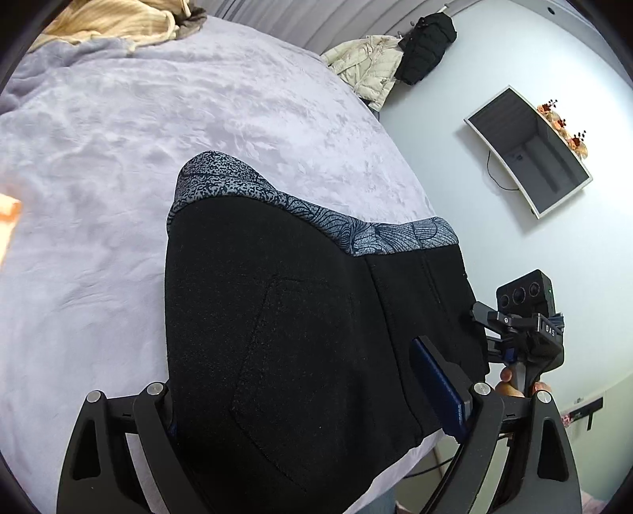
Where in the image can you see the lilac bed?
(119, 138)

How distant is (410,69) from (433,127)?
0.467m

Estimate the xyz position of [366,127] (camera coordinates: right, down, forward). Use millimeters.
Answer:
(159, -465, 691)

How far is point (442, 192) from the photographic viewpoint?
51.83 inches

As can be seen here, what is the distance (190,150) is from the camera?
9.69 inches

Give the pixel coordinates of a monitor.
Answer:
(530, 150)

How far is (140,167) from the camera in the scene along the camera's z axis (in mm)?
197

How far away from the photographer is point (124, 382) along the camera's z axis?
0.118 m

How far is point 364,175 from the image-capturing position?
46.1 centimetres

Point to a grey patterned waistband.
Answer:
[222,186]

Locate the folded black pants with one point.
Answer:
(301, 316)

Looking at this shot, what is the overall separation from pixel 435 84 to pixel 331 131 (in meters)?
1.521

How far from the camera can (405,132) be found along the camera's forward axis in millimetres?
1490

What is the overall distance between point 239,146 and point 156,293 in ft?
0.759

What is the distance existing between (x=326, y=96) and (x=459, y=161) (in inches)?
39.52

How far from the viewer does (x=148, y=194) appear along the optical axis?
0.193 m

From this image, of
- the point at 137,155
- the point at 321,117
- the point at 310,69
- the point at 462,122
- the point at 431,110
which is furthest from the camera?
the point at 431,110

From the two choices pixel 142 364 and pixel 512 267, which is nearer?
pixel 142 364

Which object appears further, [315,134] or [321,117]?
[321,117]

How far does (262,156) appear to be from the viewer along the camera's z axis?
1.022 feet

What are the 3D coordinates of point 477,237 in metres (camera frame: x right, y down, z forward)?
(0.899, -0.180, 1.159)
